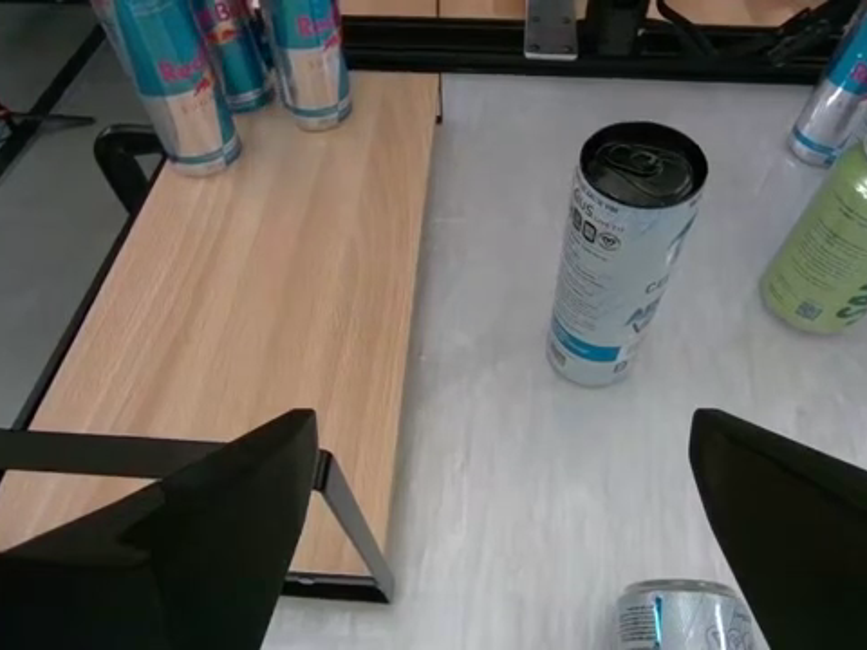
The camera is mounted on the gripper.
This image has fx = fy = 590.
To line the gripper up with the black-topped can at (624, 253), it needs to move seven centimetres to the right.
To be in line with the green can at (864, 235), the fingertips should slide twenty-two centimetres to the right.
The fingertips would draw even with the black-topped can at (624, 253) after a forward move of sixteen centimetres.
